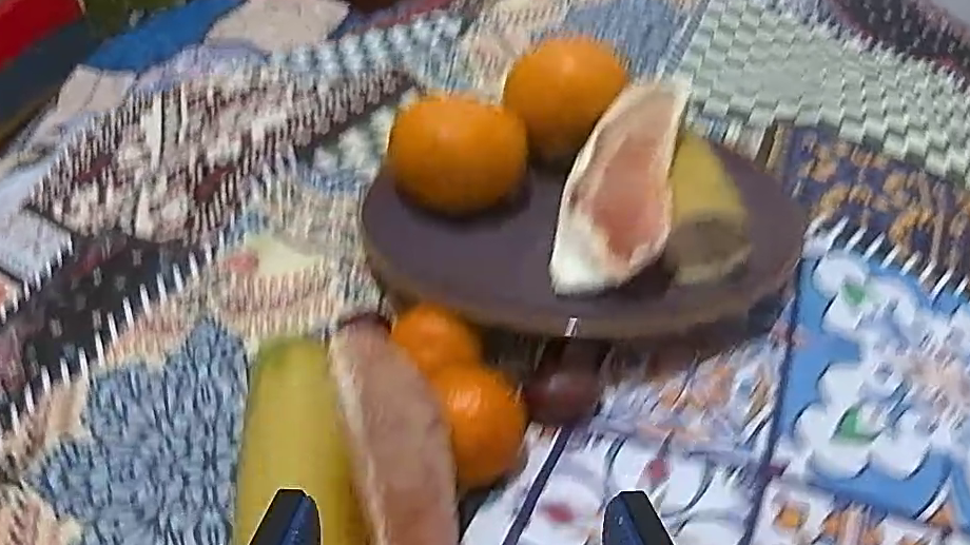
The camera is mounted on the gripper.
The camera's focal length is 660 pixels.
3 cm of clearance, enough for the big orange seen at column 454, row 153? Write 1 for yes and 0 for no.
0
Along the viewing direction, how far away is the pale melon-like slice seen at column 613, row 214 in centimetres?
23.9
